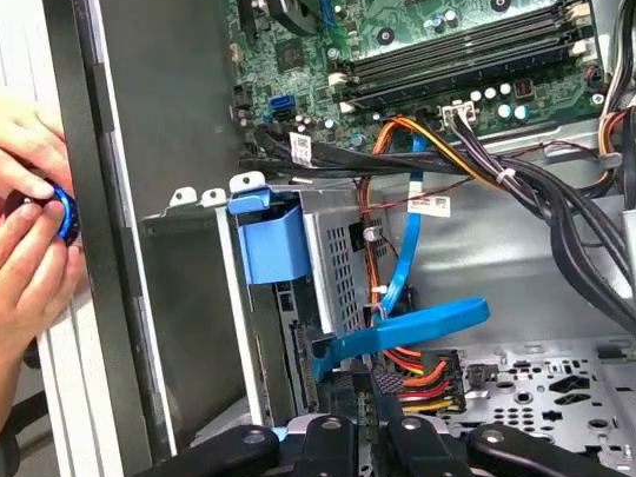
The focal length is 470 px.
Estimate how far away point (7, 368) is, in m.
0.47
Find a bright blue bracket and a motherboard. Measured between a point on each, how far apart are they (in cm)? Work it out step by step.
Bright blue bracket: at (434, 323), depth ~ 19.5 cm
Motherboard: at (363, 25), depth ~ 32.3 cm
Gap across the image ~ 17.7 cm
Depth gap = 32.3 - 19.5 = 12.8 cm
Distance = sqrt(gap across the image**2 + depth gap**2) = sqrt(17.7**2 + 12.8**2) = 21.8 cm
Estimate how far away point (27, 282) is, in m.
0.39
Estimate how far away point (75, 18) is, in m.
0.21
